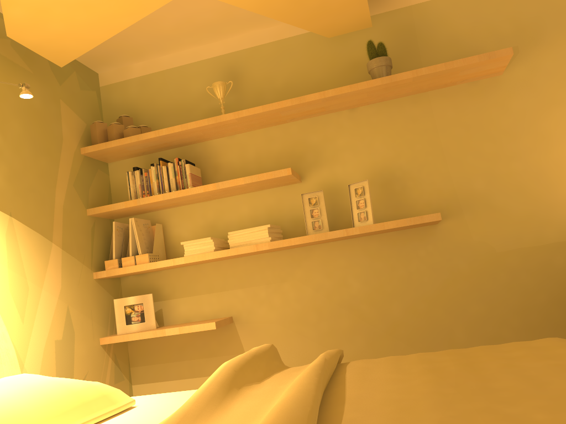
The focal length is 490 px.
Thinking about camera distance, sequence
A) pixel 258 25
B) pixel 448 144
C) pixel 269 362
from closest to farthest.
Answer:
1. pixel 269 362
2. pixel 448 144
3. pixel 258 25

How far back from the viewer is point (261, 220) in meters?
3.12

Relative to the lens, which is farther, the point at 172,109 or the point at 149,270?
the point at 172,109

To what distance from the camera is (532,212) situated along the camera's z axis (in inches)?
109

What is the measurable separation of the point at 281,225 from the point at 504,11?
6.06ft

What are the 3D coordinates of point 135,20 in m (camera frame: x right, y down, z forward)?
(-0.75, -0.97, 2.48)

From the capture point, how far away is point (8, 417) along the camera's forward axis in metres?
1.38

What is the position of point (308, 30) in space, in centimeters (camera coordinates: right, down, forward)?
(15, -106, 285)

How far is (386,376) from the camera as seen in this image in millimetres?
1457

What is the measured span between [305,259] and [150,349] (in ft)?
3.91

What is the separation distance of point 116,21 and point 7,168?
924 mm

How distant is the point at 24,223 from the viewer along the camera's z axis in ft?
8.32

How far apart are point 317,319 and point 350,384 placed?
1563 mm

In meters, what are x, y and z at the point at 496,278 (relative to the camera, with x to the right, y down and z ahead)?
(1.21, 0.38, 2.77)

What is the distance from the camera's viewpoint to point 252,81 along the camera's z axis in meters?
3.23

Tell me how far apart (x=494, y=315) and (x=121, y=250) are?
89.8 inches

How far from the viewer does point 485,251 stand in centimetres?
280

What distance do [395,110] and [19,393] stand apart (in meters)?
2.42

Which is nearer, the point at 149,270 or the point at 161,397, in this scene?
the point at 161,397

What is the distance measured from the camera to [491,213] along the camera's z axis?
281 cm

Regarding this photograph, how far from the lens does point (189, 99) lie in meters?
3.32

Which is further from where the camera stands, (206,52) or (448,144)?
(206,52)

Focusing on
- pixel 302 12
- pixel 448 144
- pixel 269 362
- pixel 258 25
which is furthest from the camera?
pixel 258 25
